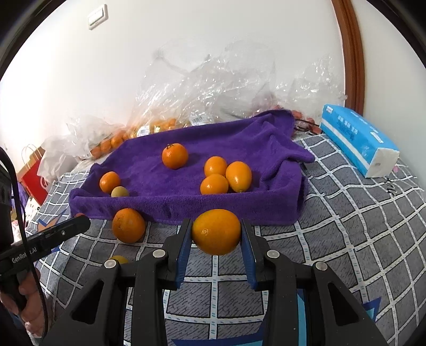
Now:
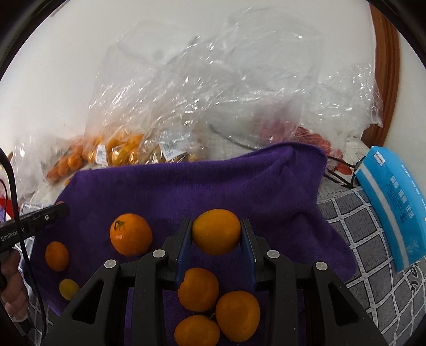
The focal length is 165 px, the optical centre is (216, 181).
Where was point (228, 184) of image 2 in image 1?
[233, 134]
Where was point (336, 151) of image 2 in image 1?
[307, 118]
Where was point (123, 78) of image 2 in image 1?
[162, 80]
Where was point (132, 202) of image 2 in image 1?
hidden
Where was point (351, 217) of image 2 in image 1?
[315, 146]
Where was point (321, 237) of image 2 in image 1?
[284, 142]
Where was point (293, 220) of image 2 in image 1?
[268, 138]
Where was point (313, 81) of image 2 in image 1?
[275, 72]
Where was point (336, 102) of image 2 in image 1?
[303, 87]
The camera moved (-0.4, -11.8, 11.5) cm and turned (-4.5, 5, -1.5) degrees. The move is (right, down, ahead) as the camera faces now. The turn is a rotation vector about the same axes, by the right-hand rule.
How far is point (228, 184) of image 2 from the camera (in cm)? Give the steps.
Match in image 1: (233, 134)
Lens distortion: small
With the camera's turn undone = (233, 134) rotated by (4.5, -5, 1.5) degrees = (220, 120)
Disparity in y = 120 - 184 = -64 px
Pixels from centre = 120 - 181 = -61 px
Depth = (focal length × move down - pixels from centre × move ahead) / disparity = (165 × (-11.8) - (-61) × 11.5) / (-64) = (-1947 - (-701.5)) / (-64) = -1245.5 / (-64) = 19.5 cm
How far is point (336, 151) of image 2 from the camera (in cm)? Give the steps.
Match in image 1: (307, 118)
Lens distortion: too large to triangulate
Depth ≈ 20.4 cm
